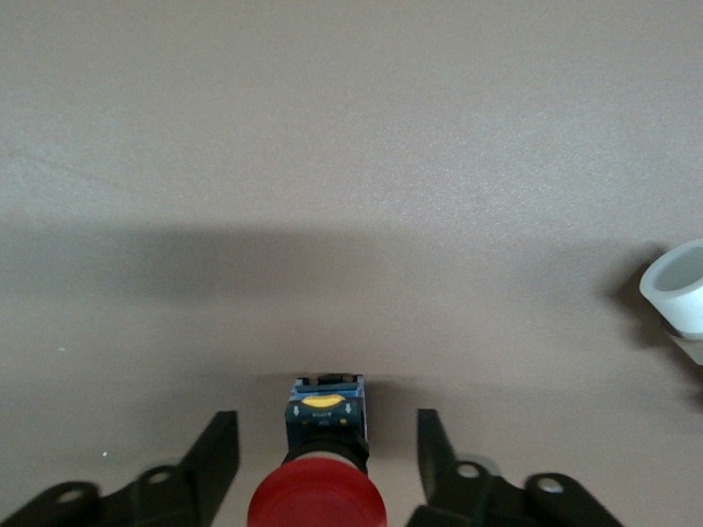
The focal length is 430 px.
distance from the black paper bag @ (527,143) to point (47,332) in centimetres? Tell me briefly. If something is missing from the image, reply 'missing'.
missing
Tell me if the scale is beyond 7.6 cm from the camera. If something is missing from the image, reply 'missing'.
missing
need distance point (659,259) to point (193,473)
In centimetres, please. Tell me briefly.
Taking depth into account, point (659,259) and point (193,473) are 19.6 cm apart.
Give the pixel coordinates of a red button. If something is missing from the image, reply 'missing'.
(319,503)
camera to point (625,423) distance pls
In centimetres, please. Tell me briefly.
From where the picture was taken, point (625,423) is about 19.4 cm away.
